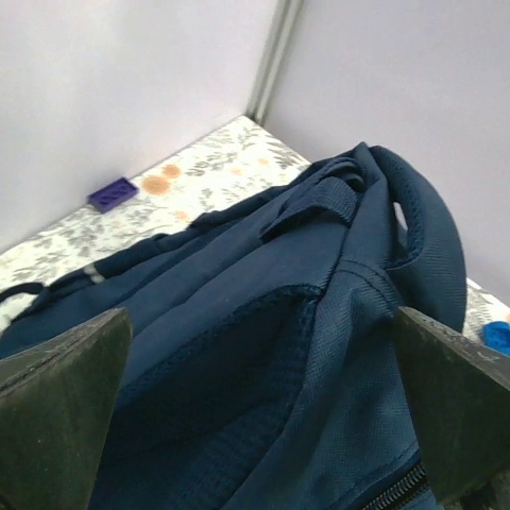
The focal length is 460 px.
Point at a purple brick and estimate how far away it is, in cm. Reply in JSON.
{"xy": [120, 190], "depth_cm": 64.5}
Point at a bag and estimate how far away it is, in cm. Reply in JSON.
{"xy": [261, 420], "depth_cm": 15.2}
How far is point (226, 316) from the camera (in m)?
0.163
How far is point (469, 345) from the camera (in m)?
0.106
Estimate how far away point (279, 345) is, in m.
0.156
